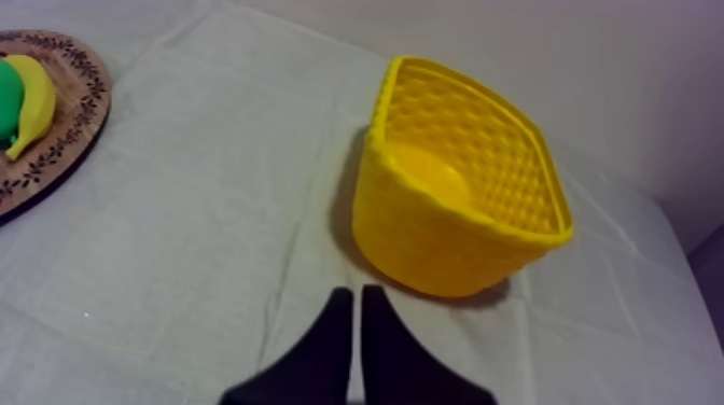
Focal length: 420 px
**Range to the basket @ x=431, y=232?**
Around 278 mm.

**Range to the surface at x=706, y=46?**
Around 545 mm.

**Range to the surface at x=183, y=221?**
Around 295 mm.

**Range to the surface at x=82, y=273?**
Around 231 mm.

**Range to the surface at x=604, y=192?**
Around 636 mm.

